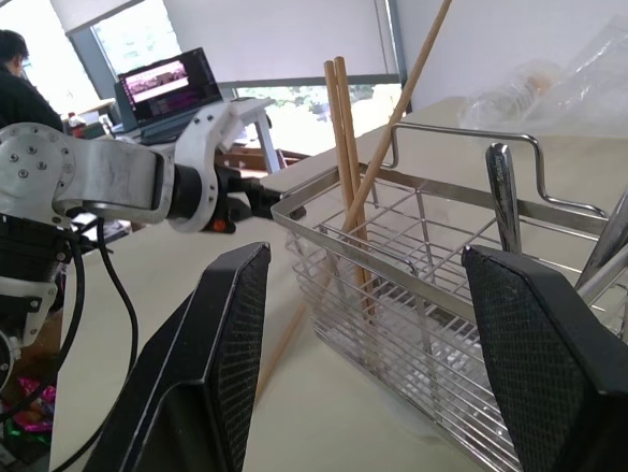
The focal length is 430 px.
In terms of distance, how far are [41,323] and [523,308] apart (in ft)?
0.979

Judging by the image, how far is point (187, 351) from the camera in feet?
0.201

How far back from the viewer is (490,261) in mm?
88

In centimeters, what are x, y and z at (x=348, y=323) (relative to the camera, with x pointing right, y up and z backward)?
(2.6, -6.6, -32.2)

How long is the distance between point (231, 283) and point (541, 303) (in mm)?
51

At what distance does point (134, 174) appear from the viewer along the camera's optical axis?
0.967 ft

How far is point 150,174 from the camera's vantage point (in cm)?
30.4

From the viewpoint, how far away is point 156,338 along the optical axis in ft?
0.212

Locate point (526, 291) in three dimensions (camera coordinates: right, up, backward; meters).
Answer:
(0.036, -0.009, -0.072)

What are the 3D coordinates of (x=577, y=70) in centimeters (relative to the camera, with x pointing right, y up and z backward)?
(33.2, 20.9, -53.7)

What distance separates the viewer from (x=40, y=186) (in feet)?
0.855

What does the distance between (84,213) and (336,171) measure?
18.3 cm

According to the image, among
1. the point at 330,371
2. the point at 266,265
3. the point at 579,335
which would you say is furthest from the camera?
the point at 330,371

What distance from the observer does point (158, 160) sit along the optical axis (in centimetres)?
31.2

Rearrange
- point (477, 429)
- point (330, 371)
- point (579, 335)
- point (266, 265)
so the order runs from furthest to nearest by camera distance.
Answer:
point (330, 371) → point (477, 429) → point (266, 265) → point (579, 335)

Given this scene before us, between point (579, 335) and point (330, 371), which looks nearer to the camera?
point (579, 335)

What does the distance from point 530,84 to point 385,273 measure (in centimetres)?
54.3

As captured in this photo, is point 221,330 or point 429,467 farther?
point 429,467

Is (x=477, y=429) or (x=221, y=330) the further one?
(x=477, y=429)

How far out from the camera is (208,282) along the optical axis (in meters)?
0.074

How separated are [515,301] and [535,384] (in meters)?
0.014

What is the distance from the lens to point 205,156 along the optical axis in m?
0.345

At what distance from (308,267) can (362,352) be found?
7.9cm
